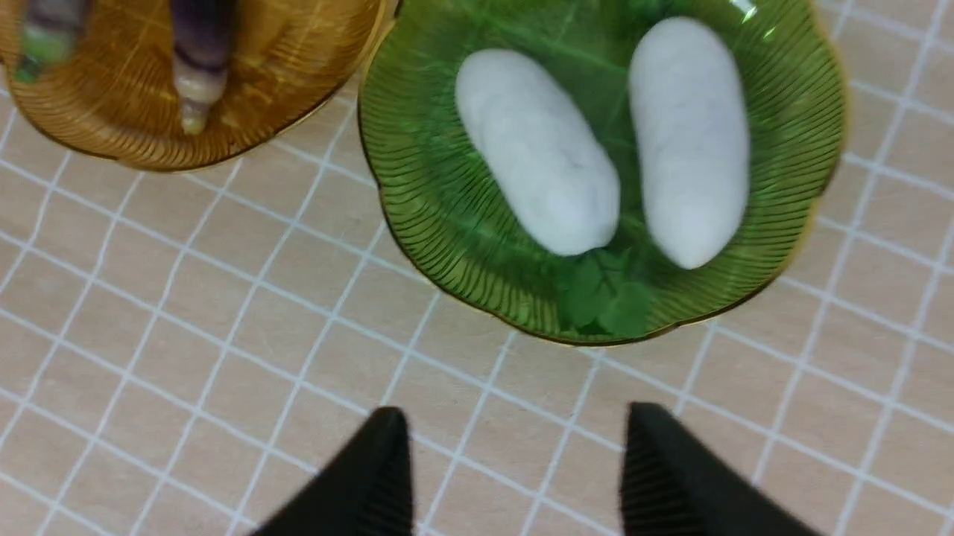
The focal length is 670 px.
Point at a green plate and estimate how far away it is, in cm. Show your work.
Location: (607, 296)
Endpoints: (373, 172), (833, 172)
Span in pixels = 833 - 373 = 460 px
Real span: about 23.7 cm
Distance from the camera = focal length * real span / span in pixels = 670 * 23.7 / 460 = 34.5 cm
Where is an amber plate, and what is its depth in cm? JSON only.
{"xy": [100, 106], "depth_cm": 40.1}
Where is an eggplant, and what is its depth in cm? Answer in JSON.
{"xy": [200, 65], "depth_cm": 38.7}
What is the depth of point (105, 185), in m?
0.393
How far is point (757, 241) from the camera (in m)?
0.352
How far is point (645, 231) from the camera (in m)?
0.377
